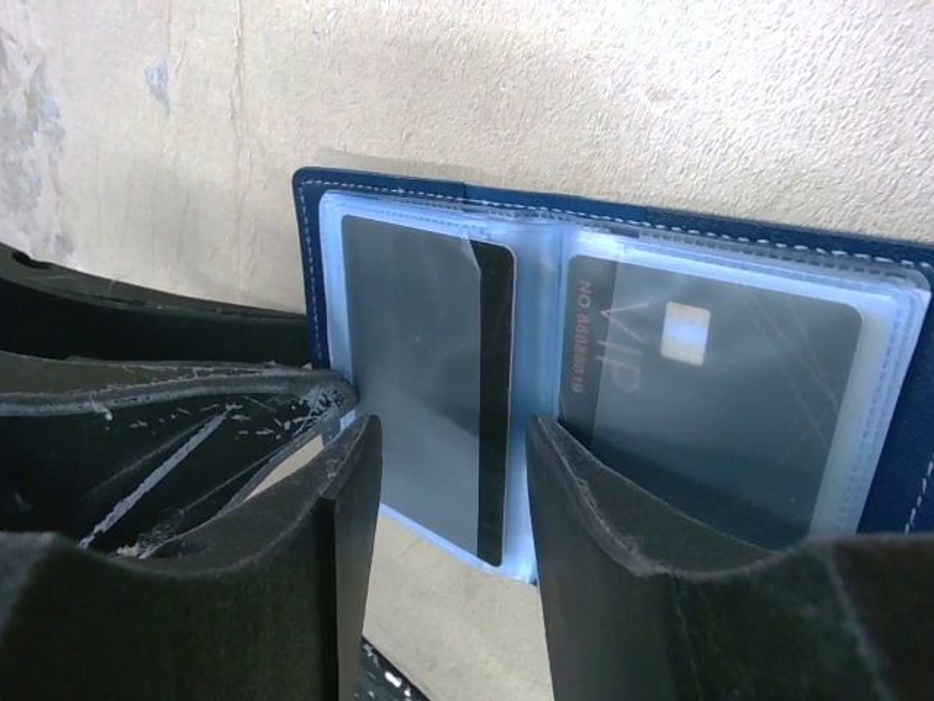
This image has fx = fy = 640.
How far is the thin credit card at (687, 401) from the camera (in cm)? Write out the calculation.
Actual span ≈ 5.3 cm
Edges: (561, 376), (833, 430)
Apparent span = sqrt((833 - 561)^2 + (430 - 376)^2) = 277 px
Distance = focal length * actual span / apparent span = 640 * 5.3 / 277 = 12.2 cm
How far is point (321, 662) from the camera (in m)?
0.08
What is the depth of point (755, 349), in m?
0.11
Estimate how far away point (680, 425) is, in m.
0.12
